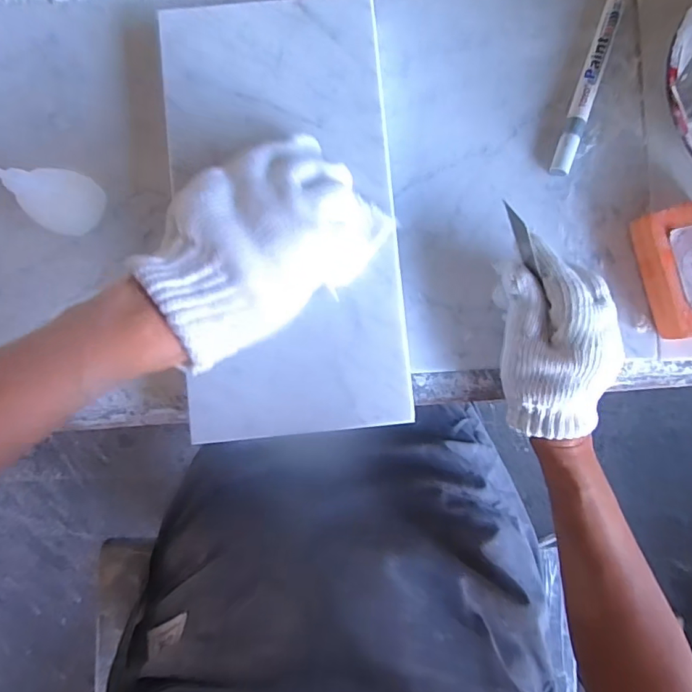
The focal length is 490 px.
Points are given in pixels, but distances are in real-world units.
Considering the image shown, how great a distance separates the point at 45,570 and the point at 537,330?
4.575 feet

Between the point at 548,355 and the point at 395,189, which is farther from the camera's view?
the point at 395,189

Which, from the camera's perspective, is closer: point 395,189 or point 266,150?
point 266,150

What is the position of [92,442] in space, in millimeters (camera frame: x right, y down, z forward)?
(-600, 227, 1246)

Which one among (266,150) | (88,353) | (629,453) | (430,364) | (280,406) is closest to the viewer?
(88,353)

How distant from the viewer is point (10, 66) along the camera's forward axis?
38.9 cm

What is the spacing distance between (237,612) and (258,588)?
0.021 m

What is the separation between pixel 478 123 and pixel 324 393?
23.8cm

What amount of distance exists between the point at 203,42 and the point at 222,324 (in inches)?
8.82

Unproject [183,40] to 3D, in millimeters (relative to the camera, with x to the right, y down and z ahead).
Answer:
(-113, -214, 341)

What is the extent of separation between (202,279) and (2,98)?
284 millimetres

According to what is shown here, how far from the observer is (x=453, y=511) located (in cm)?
43.3

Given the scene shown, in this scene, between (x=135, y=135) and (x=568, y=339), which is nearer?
(x=568, y=339)

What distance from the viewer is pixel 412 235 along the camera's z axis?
36.9 cm

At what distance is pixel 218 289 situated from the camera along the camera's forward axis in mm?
249

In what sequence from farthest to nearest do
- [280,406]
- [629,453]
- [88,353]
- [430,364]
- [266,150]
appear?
[629,453]
[430,364]
[280,406]
[266,150]
[88,353]

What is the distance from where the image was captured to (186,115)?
34.2 cm

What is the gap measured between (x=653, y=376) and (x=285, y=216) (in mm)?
314

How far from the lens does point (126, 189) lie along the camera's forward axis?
409 millimetres

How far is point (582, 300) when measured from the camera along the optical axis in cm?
29.4

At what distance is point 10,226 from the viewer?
0.403 meters

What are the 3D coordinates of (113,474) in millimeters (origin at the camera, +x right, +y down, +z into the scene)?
(-557, 307, 1262)

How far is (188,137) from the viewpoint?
0.342 meters
